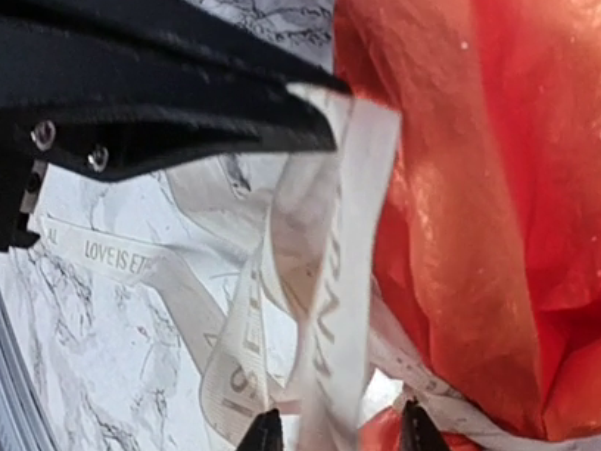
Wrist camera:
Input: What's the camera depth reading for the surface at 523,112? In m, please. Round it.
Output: 0.10
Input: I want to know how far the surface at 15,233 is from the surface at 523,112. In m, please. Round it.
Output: 0.13
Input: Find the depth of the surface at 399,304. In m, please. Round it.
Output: 0.11
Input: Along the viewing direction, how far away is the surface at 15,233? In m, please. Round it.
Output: 0.13
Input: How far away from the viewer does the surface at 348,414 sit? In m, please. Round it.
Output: 0.10
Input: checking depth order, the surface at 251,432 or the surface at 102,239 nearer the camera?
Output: surface at 251,432
